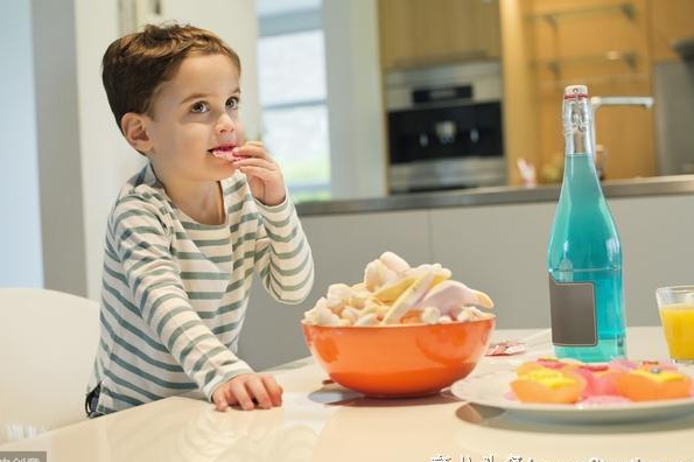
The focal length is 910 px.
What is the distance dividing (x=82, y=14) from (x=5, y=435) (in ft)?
7.42

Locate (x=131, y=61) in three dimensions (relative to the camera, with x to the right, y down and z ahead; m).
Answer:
(-0.32, -0.25, 1.34)

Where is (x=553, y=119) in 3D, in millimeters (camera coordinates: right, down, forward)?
(1333, -719, 5878)

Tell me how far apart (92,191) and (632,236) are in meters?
1.80

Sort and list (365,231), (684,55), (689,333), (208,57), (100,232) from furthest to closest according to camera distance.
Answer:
1. (684,55)
2. (100,232)
3. (365,231)
4. (208,57)
5. (689,333)

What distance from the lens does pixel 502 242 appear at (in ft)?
8.23

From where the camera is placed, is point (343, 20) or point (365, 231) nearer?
point (365, 231)

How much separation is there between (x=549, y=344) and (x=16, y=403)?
712 millimetres

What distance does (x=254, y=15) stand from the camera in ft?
14.5

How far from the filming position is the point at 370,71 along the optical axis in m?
5.83

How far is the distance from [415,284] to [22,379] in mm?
616

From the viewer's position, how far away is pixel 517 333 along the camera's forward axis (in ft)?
4.74

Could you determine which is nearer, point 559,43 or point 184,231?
point 184,231

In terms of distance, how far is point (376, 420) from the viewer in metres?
0.78

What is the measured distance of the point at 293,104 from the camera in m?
9.32

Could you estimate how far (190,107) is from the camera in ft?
4.19

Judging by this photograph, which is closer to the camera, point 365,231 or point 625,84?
point 365,231

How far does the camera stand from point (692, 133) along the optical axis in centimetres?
556

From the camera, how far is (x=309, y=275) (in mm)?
1400

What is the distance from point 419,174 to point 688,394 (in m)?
5.02

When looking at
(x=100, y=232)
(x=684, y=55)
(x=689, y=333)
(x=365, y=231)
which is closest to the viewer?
(x=689, y=333)

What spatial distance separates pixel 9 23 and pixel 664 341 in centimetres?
490

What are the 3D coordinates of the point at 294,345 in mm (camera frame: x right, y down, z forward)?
(-154, 337, 2671)
